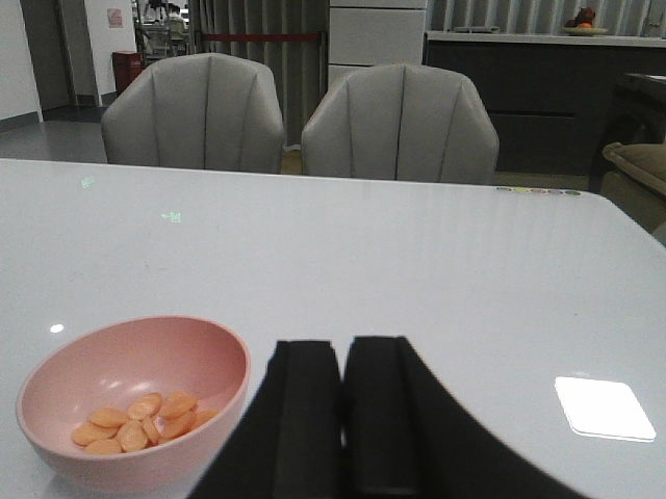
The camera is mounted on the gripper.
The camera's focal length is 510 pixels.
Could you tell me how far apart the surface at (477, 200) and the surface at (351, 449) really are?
~782 mm
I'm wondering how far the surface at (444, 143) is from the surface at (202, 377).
~1039 mm
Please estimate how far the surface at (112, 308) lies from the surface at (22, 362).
~94 mm
